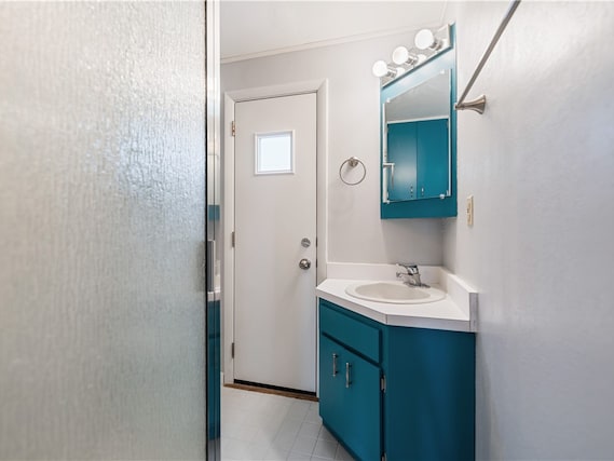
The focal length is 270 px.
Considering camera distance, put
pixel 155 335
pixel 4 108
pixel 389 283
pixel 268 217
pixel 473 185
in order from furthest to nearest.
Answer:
pixel 268 217, pixel 389 283, pixel 473 185, pixel 155 335, pixel 4 108

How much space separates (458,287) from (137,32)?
4.27 feet

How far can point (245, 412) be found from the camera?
1619 millimetres

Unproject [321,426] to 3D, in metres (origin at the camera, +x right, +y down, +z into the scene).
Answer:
(0.08, 1.08, 1.49)

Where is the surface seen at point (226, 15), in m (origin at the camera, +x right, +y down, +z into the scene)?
(-0.46, -1.24, 1.57)

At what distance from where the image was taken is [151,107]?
0.58 m

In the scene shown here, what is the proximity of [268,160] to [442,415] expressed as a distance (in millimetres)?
1654

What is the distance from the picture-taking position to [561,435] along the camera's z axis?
482mm

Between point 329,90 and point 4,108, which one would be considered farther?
point 329,90

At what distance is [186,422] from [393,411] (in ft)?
2.41

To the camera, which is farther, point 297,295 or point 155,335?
point 297,295

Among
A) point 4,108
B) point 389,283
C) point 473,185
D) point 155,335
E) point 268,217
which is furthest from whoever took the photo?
point 268,217

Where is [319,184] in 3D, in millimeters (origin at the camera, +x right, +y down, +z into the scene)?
(87, -304, 1776)

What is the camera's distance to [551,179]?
51cm

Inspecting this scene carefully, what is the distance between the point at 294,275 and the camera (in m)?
1.82

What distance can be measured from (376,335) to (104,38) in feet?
3.74

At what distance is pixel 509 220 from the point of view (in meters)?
0.69

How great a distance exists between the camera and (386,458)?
3.35 feet

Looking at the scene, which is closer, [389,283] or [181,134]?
[181,134]

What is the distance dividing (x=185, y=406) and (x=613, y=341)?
2.73 feet

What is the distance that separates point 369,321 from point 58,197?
1.02 metres

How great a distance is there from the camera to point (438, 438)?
0.98 metres

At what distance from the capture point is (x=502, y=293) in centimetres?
74
